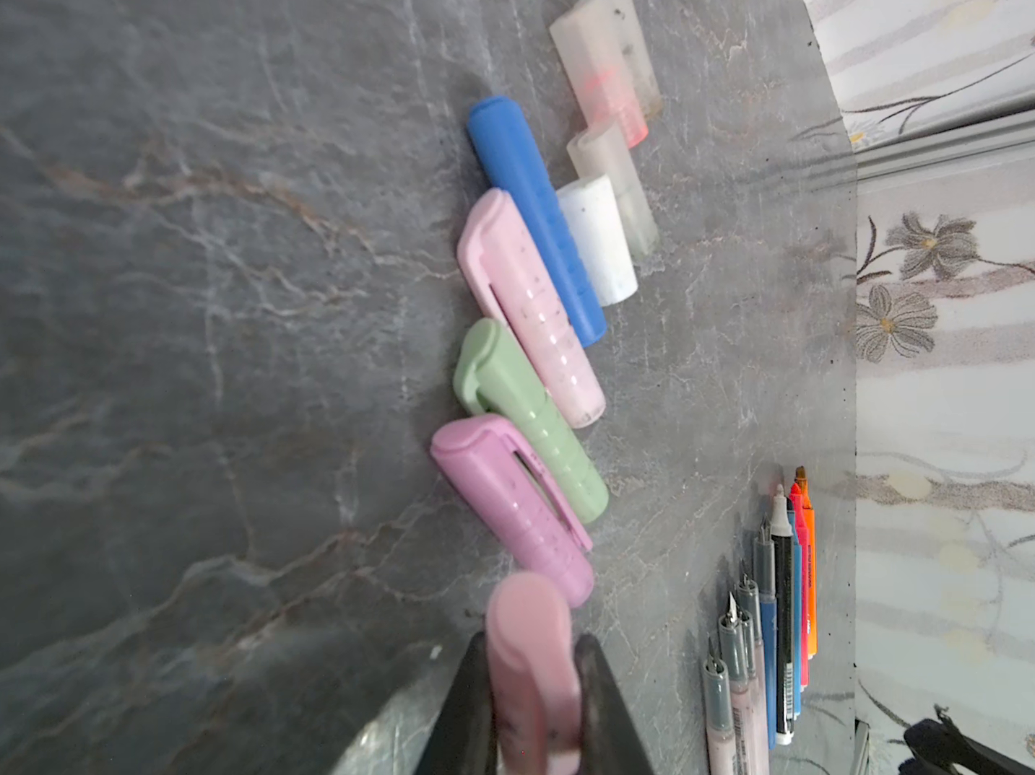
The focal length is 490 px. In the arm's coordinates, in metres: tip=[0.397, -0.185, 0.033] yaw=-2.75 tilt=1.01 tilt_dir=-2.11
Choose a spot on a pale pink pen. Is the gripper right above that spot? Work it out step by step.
Pale pink pen: pixel (535, 685)
Going straight down, the gripper lands at: (473, 628)
Gap right in the image ≈ -0.016 m (as if seen from straight overhead; perspective puts the point's pixel right of the landing spot)
Gap up in the image ≈ 0.005 m (as if seen from straight overhead; perspective puts the point's pixel below the landing spot)
Image right, in the arm's axes = (cos(yaw), sin(yaw)) = (cos(-2.75), sin(-2.75)) = (-0.924, -0.382)
Image up, in the arm's axes = (-sin(yaw), cos(yaw)) = (0.382, -0.924)
Move = gap right × image right + gap up × image up = -0.016 × (-0.924, -0.382) + 0.005 × (0.382, -0.924) = (0.017, 0.001) m
Target = tip + move = (0.397, -0.185) + (0.017, 0.001) = (0.414, -0.184) m
Length of the move = √(0.017² + 0.001²) = 0.017 m
Lined up (within 0.02 m)? 0.017 < 0.02, so yes
